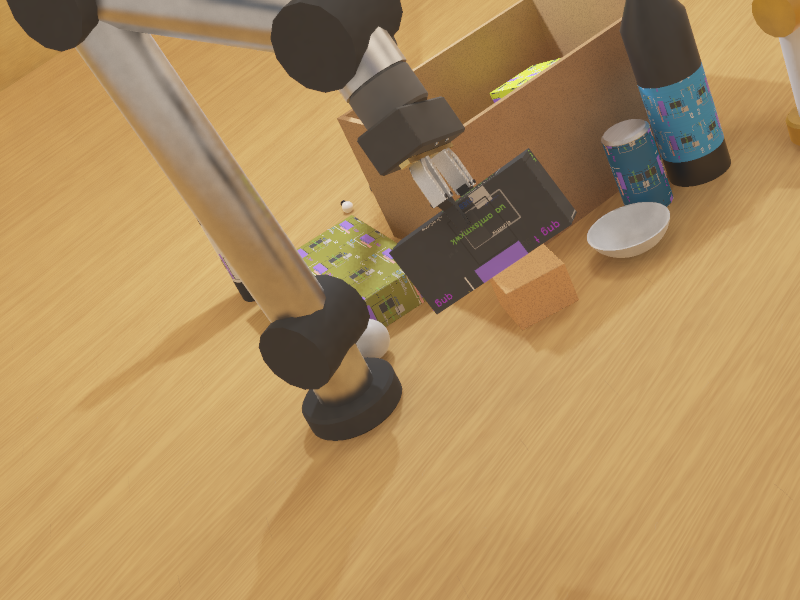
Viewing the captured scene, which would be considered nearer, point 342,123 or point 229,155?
point 229,155

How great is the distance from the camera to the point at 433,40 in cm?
256.0

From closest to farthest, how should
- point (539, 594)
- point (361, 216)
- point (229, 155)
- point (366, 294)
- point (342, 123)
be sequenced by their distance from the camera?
point (539, 594) < point (229, 155) < point (366, 294) < point (342, 123) < point (361, 216)

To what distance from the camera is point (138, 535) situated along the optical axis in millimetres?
1383

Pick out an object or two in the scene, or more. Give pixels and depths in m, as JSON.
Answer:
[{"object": "ball", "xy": [374, 340], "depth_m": 1.461}, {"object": "box", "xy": [491, 235], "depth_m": 1.112}]

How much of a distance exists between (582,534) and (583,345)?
1.023 ft

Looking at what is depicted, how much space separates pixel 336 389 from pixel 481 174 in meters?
0.356

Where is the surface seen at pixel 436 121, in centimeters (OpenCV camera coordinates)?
(3.7, -18.1, 112.6)

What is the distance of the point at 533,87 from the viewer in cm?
148.6

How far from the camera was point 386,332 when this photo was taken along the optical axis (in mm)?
1478

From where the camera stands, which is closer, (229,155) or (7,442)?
(229,155)

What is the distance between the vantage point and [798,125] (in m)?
1.478

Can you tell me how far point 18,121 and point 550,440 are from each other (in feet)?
9.751

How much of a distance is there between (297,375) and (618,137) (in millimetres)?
529

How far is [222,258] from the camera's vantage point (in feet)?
5.813

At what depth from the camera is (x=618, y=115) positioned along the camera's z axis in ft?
5.153

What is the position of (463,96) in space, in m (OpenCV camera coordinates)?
(0.102, -0.327, 1.777)

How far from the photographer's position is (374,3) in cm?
111.0
